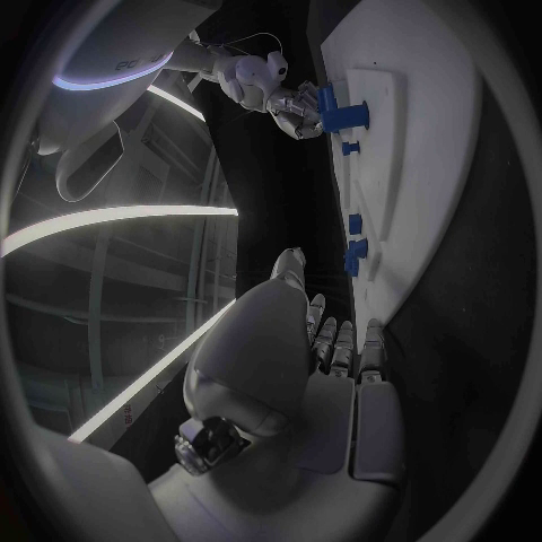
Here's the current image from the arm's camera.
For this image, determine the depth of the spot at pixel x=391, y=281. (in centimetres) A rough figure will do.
10

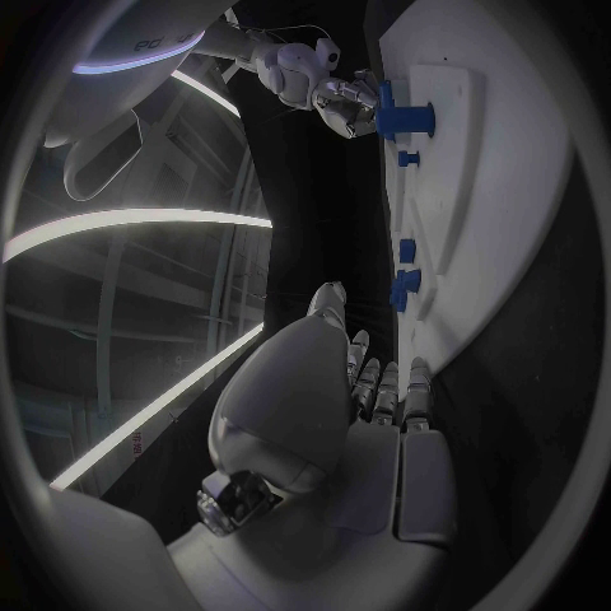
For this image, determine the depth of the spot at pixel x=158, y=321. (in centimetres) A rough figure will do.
166

